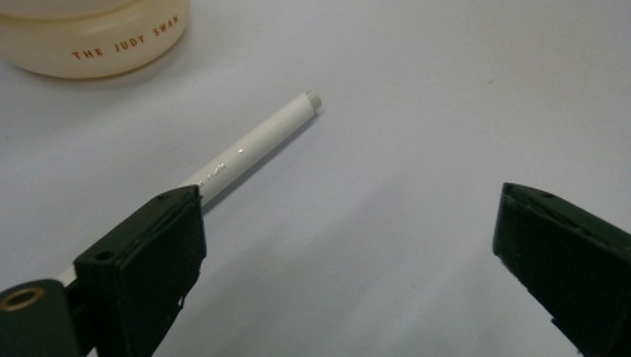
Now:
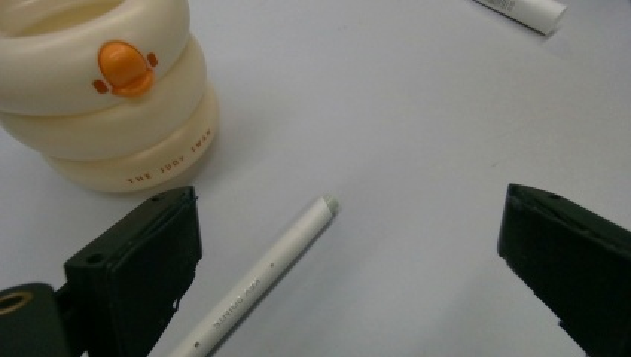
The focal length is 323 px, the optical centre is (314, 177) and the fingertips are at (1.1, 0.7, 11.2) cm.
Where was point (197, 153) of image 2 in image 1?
[161, 42]
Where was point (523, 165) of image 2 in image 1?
[520, 83]
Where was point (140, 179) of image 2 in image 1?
[89, 55]
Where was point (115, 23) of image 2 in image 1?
out of view
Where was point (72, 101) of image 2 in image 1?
out of view
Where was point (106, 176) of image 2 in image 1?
[44, 45]
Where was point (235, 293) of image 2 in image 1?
[198, 179]
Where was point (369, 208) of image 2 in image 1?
[356, 112]
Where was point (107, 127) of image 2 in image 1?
out of view
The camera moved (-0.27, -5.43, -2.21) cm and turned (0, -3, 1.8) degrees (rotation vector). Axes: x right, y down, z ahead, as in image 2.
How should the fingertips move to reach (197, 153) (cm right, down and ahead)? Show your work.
In image 1: (161, 42)
Lens distortion: small
Without the rotation = (161, 42) rotated by (0, 3, -1.8) degrees = (177, 50)
Parallax in y = 50 − 153 = -103 px
Pixels from centre = 50 − 177 = -127 px
Depth = (focal length × move down − pixels from centre × move ahead) / parallax = (323 × (-5.43) − (-127) × (-2.21)) / (-103) = (-1753.89 − 280.67) / (-103) = -2034.56 / (-103) = 19.8 cm
Right of the camera = (x − centre x) × depth / focal length = (197 − 314) × 19.8 / 323 = -7.2 cm
Down from the camera = (y − centre y) × depth / focal length = (153 − 177) × 19.8 / 323 = -1.5 cm
Offset = (right, down, depth) − fingertips = (-7.2, -1.5, 19.8) − (1.1, 0.7, 11.2) = (-8.3, -2.2, 8.6) cm
Would closing now pinch that exact spot? no
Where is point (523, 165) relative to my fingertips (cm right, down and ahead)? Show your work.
In image 1: (520, 83)
Lens distortion: small
Without the rotation = (520, 83) rotated by (0, 3, -1.8) degrees = (541, 73)
Parallax in y = 73 − 165 = -92 px
Pixels from centre = 73 − 177 = -104 px
Depth = (focal length × move down − pixels from centre × move ahead) / parallax = (323 × (-5.43) − (-104) × (-2.21)) / (-92) = (-1753.89 − 229.84) / (-92) = -1983.73 / (-92) = 21.6 cm
Right of the camera = (x − centre x) × depth / focal length = (523 − 314) × 21.6 / 323 = 14.0 cm
Down from the camera = (y − centre y) × depth / focal length = (165 − 177) × 21.6 / 323 = -0.8 cm
Offset = (right, down, depth) − fingertips = (14.0, -0.8, 21.6) − (1.1, 0.7, 11.2) = (12.9, -1.5, 10.4) cm
Would closing now pinch that exact spot? no
